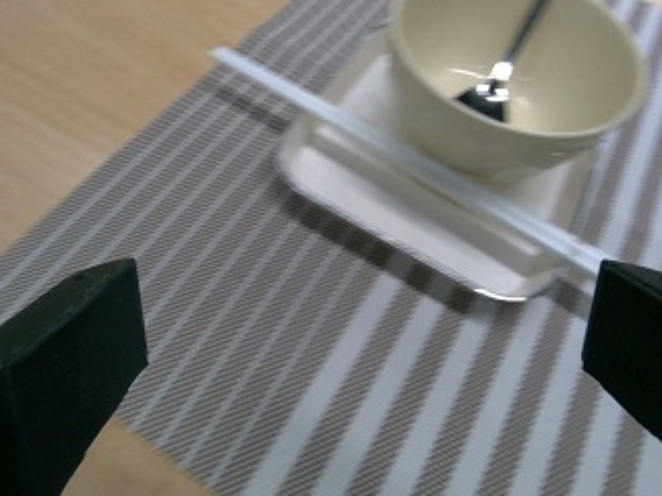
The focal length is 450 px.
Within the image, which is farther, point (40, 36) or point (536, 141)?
point (40, 36)

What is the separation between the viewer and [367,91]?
0.889ft

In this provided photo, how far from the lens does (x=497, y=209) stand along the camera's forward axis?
8.99 inches

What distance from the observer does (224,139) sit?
9.78 inches

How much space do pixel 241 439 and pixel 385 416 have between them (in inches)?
2.39

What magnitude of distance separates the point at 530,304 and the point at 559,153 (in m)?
0.074

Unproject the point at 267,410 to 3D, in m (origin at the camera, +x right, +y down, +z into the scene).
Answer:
(-0.026, 0.068, 0.187)

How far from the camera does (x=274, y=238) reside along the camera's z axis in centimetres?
22.4

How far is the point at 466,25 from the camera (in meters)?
0.257

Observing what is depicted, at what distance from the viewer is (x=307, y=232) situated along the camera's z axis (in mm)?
227

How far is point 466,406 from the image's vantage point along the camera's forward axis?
197 millimetres

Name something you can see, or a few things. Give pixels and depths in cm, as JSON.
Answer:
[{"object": "thin white chopstick", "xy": [402, 156], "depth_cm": 23.4}, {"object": "metal spoon", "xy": [505, 67], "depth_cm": 24.3}, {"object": "white square plate", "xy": [371, 187], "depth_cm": 24.1}]

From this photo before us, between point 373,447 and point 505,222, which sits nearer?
point 373,447

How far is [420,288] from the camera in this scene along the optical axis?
0.722 ft

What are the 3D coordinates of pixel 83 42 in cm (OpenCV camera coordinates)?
(-15.2, -12.7, 27.1)

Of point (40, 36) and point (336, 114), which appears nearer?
point (336, 114)

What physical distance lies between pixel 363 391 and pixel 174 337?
0.086 metres

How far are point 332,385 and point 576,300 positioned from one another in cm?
13.1
